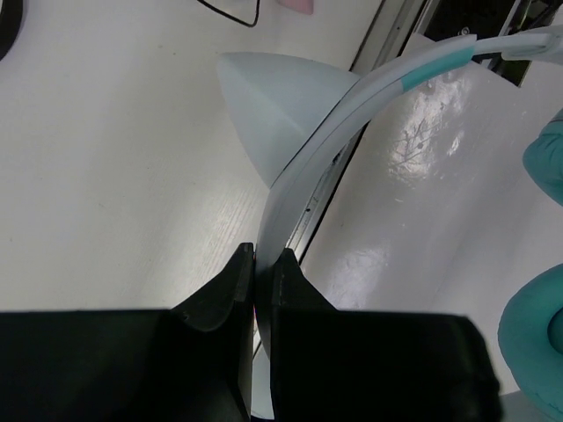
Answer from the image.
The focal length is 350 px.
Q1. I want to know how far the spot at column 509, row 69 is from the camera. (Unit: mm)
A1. 369

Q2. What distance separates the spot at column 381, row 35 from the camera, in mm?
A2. 373

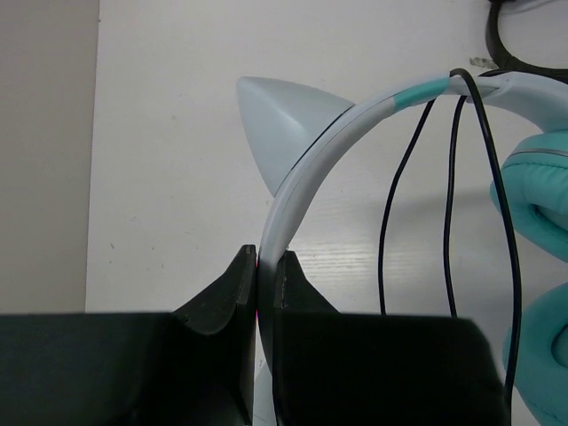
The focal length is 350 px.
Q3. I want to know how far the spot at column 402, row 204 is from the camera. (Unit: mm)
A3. 367

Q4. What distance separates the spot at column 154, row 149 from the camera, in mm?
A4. 491

